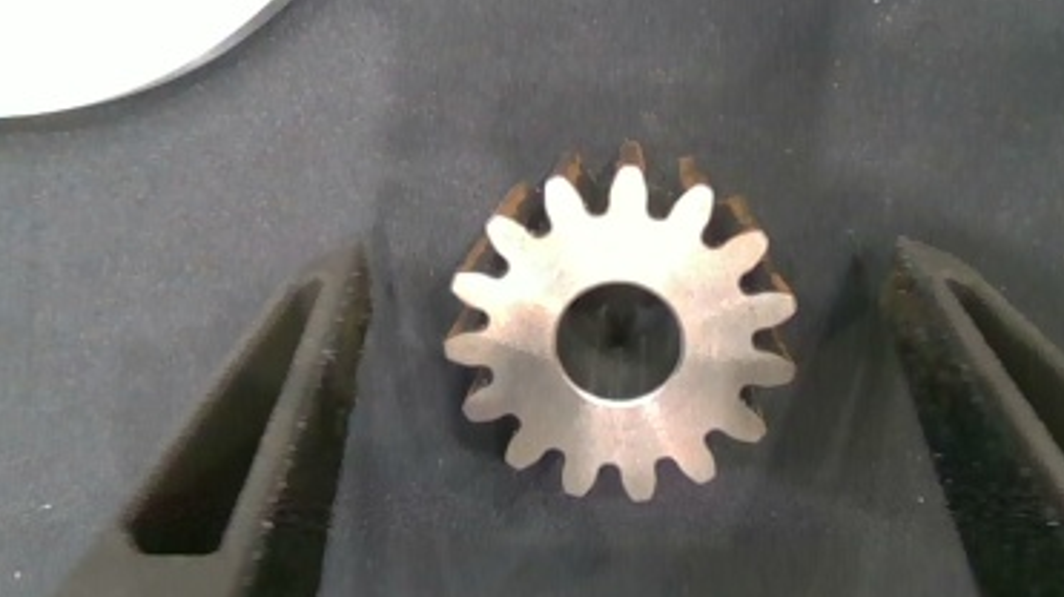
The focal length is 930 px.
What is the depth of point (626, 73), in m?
0.125
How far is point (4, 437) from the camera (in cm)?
15.3
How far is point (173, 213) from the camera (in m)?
0.138
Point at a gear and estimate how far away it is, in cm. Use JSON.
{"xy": [620, 342], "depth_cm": 13.3}
